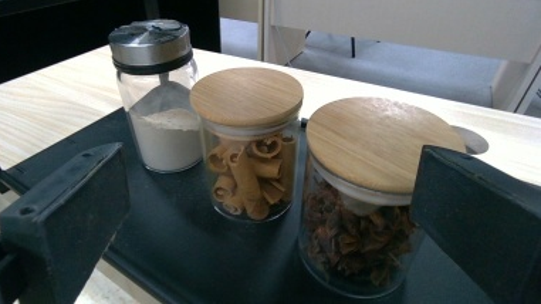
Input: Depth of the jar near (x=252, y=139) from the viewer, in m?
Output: 0.170 metres
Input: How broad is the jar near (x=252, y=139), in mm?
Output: 58 millimetres
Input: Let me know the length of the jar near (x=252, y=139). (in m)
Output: 0.101 metres
